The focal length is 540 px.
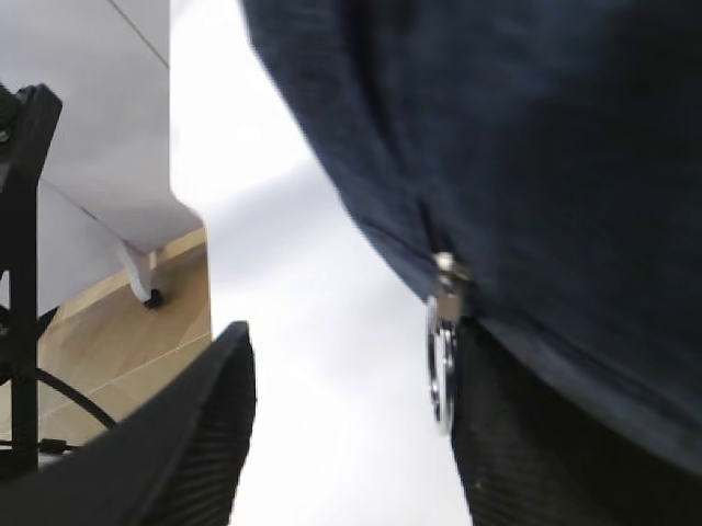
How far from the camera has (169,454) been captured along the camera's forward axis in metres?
0.072

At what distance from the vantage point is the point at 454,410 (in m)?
0.117

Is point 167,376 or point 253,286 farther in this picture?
point 167,376

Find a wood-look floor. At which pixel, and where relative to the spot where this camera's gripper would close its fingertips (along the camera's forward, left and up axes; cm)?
(122, 330), offset (132.1, 61.4, -20.8)

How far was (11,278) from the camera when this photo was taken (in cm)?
41.7

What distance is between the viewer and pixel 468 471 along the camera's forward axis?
108 millimetres

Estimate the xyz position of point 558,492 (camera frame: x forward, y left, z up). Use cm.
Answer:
(6.4, -2.4, -2.9)

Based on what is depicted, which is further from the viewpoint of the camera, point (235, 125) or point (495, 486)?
point (235, 125)

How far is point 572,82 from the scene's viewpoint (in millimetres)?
40

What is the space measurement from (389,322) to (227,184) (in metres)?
0.159

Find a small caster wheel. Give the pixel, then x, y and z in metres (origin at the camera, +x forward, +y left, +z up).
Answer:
(148, 294), at (1.429, 0.541, -0.136)

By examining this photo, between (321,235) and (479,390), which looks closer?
(479,390)

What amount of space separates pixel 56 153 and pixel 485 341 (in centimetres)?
131.9

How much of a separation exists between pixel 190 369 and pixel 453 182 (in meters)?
0.061

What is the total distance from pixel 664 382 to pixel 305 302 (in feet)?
0.628

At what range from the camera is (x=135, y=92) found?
114.7 centimetres

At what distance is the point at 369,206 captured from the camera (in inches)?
4.26

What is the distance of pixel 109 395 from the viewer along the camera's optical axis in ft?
4.321

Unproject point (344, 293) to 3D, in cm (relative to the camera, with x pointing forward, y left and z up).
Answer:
(24.5, 0.4, -2.3)
